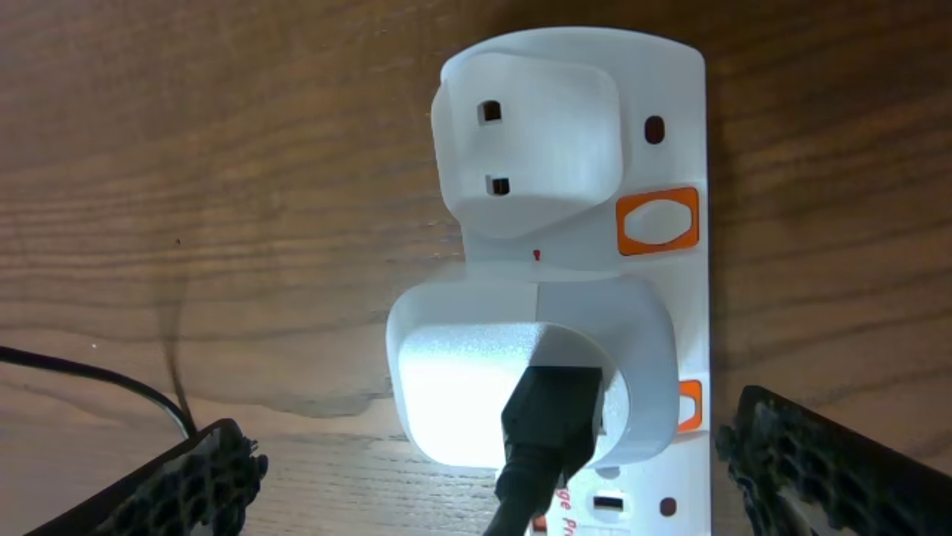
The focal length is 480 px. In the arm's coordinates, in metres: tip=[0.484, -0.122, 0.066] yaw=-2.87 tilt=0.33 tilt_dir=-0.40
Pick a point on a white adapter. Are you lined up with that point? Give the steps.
White adapter: at (570, 140)
Spot straight below the gripper: (486, 408)
Error right in the picture: about 0.013 m
Error up in the picture: about 0.059 m
Picture right, in the arm's axes = (cos(yaw), sin(yaw)) = (cos(-2.87), sin(-2.87)) = (-0.963, -0.268)
Picture up, in the arm's axes = (-sin(yaw), cos(yaw)) = (0.268, -0.963)
Move = error right * picture right + error up * picture up = 0.013 * (-0.963, -0.268) + 0.059 * (0.268, -0.963) = (0.003, -0.060) m
Target = tip + move = (0.484, -0.122) + (0.003, -0.060) = (0.487, -0.182) m
Distance to move = sqrt(0.003^2 + (-0.060)^2) = 0.060 m
Lined up (within 0.02 m)? 0.060 >= 0.02, so no
